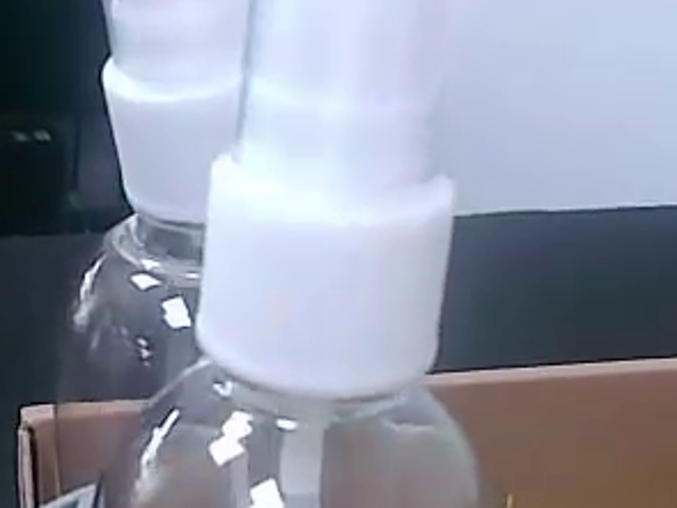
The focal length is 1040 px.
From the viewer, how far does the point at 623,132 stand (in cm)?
93.4

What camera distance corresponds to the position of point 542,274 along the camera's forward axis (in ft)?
1.311

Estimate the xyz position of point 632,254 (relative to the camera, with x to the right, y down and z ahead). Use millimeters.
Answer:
(115, 0, 427)

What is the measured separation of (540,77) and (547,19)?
51 mm

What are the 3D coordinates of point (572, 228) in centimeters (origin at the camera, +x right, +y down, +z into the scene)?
(9.5, -1.0, 44.4)

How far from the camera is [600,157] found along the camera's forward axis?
0.958 metres

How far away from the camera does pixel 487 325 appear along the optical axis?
359mm

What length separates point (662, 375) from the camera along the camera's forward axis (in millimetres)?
218

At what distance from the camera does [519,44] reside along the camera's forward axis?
3.354 ft

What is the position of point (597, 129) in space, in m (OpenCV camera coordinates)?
(0.225, -0.108, 0.957)

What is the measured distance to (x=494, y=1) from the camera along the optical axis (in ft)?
3.425

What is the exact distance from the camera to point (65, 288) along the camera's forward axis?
34.3 cm

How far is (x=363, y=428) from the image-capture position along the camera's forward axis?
9.5 centimetres

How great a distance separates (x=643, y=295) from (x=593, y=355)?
0.057 m
